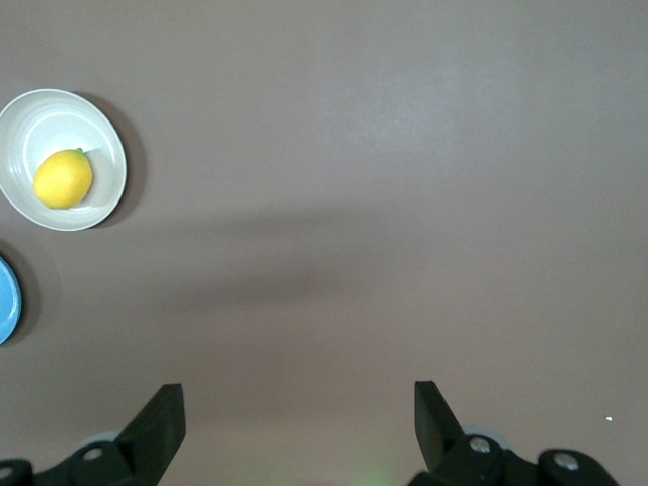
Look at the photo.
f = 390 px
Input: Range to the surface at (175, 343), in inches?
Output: ~24.9 inches
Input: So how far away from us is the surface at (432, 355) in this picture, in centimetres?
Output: ~60.6 centimetres
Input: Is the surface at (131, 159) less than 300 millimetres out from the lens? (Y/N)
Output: N
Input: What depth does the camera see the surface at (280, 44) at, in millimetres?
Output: ~529 millimetres
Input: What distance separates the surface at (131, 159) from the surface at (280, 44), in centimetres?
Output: ~27.4 centimetres
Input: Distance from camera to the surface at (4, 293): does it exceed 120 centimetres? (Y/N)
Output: N
